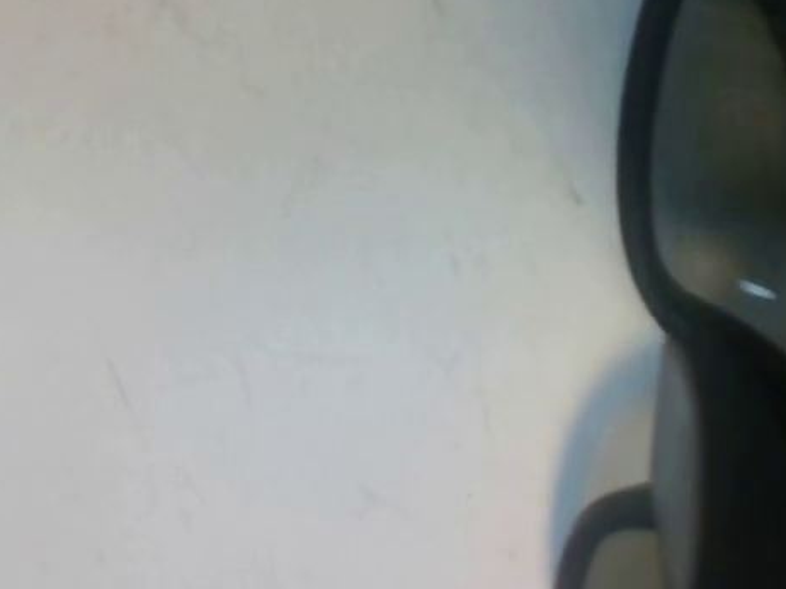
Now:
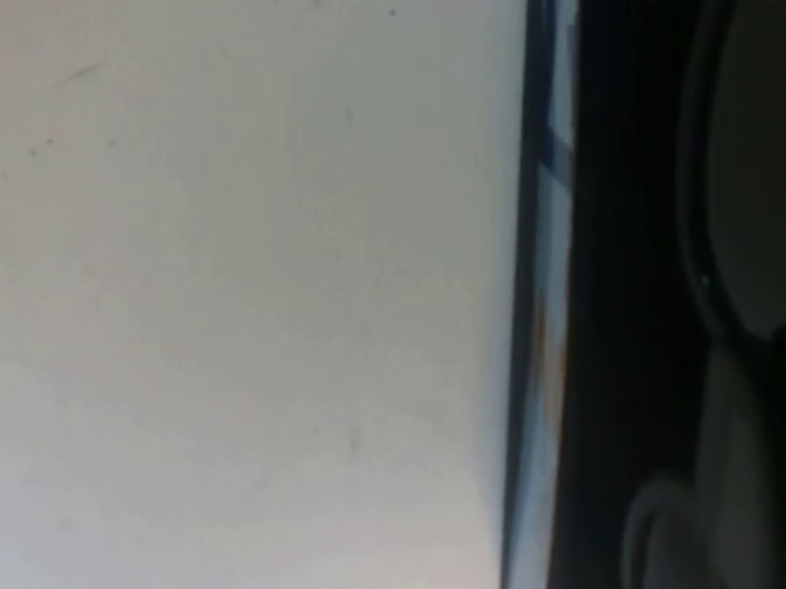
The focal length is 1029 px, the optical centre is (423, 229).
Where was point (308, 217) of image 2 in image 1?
out of view
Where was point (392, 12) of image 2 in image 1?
out of view
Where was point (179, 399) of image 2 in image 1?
out of view
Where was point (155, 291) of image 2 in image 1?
out of view
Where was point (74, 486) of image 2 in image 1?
out of view
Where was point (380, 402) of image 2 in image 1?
out of view
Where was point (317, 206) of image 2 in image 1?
out of view
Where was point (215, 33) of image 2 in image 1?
out of view
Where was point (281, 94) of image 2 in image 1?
out of view
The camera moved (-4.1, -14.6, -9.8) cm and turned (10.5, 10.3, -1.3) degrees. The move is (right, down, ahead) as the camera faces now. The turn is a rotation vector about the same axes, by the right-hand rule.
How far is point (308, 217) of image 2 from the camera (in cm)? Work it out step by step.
Match in image 1: out of view, so can't triangulate
Estimated depth ≈ 19.1 cm
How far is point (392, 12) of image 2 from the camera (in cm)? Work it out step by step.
Match in image 1: out of view, so can't triangulate
Estimated depth ≈ 18.5 cm
